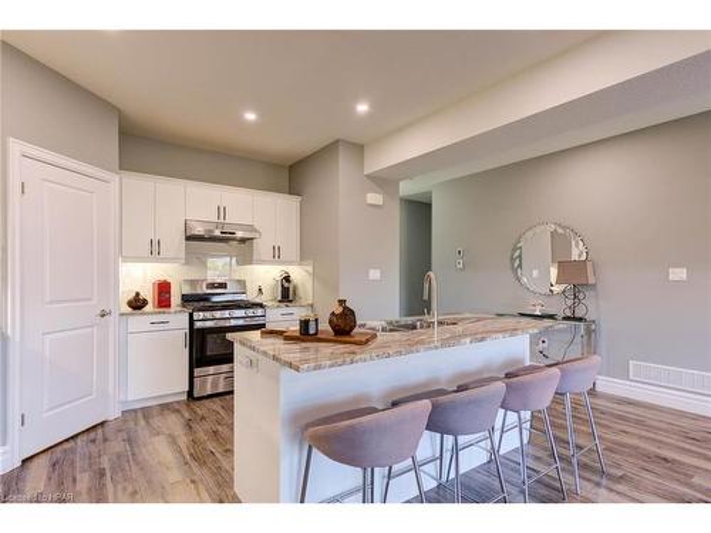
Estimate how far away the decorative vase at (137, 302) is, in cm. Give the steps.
Opposite edges: (130, 309), (144, 296)
Real size ≈ 19.1 cm
Size in pixels = √((144 - 130)² + (309 - 296)²) = 19 px
Focal length ≈ 380 px
Depth = focal length · real size / size in pixels = 380 · 19.1 / 19 = 382.0 cm
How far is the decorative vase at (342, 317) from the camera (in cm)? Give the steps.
Opposite edges: (342, 298), (342, 336)
Real size ≈ 21.0 cm
Size in pixels = 336 - 298 = 38 px
Depth = focal length · real size / size in pixels = 380 · 21.0 / 38 = 210.0 cm
